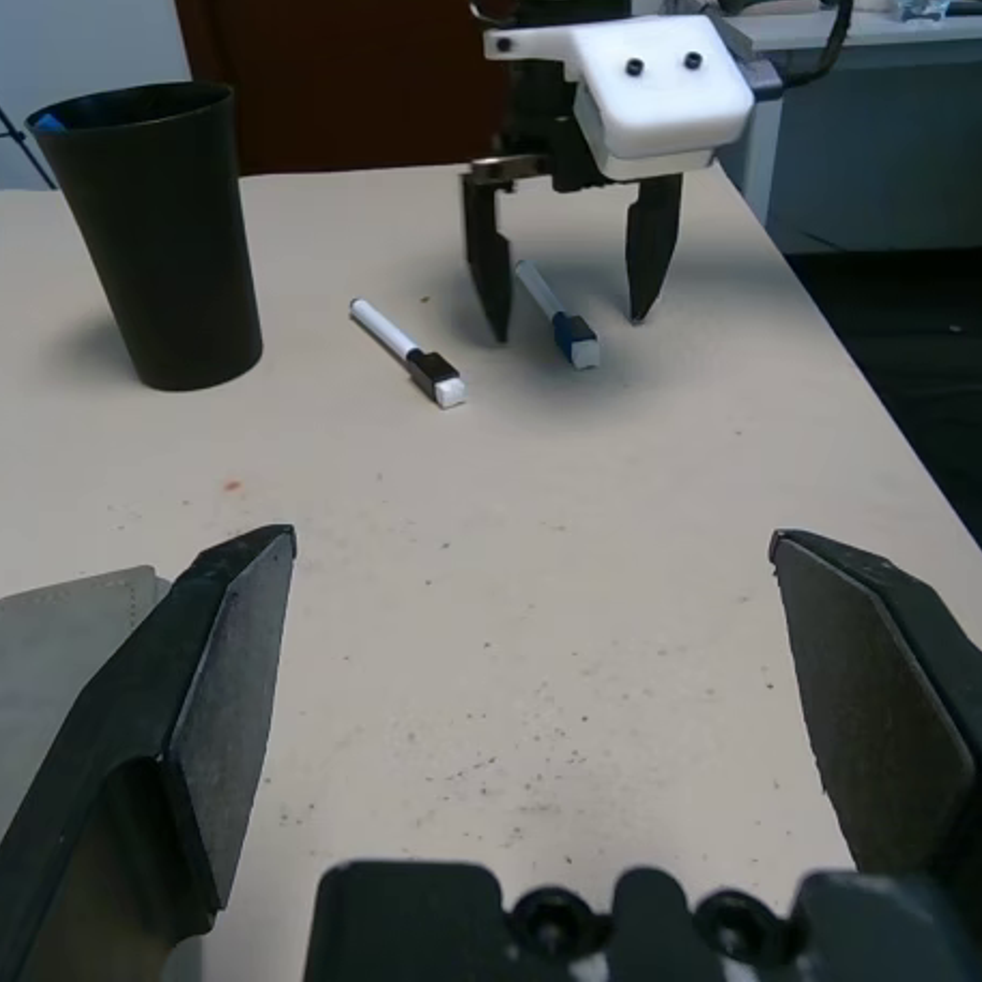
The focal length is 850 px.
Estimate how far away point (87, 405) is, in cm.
37.5
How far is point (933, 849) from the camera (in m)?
0.08
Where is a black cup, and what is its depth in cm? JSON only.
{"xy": [142, 155], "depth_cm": 31.0}
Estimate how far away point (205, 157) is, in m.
0.33
